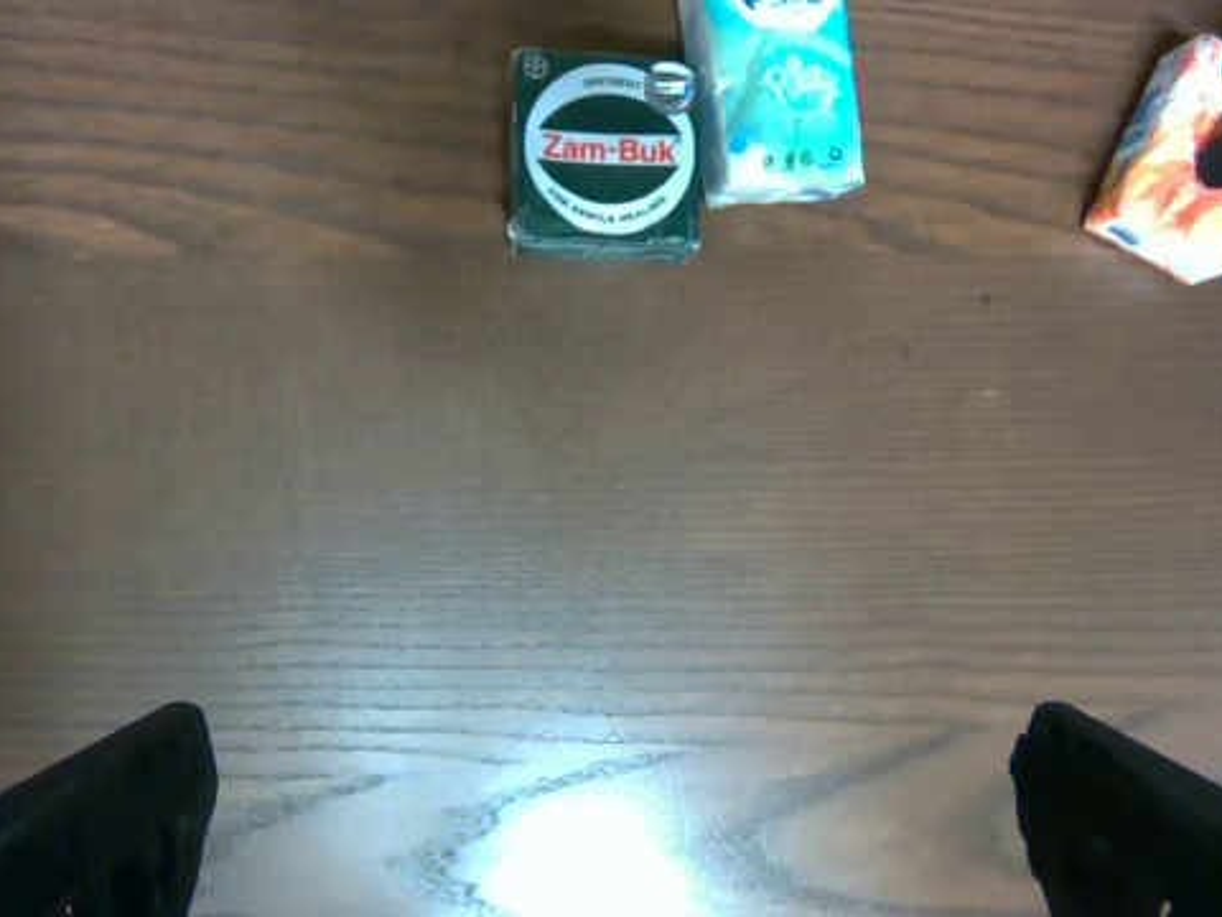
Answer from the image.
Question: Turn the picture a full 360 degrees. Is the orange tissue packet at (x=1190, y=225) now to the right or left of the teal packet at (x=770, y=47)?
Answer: right

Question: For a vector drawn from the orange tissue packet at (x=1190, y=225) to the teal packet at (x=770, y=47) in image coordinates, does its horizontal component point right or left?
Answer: left

